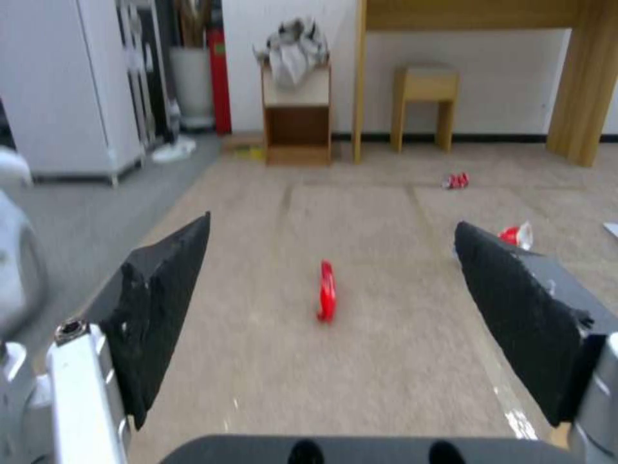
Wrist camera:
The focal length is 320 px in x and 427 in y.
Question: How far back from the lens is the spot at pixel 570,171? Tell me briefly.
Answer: Around 1.78m.

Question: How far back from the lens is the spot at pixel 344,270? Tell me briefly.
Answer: Around 1.08m.

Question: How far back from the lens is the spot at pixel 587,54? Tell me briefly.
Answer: Around 1.82m.

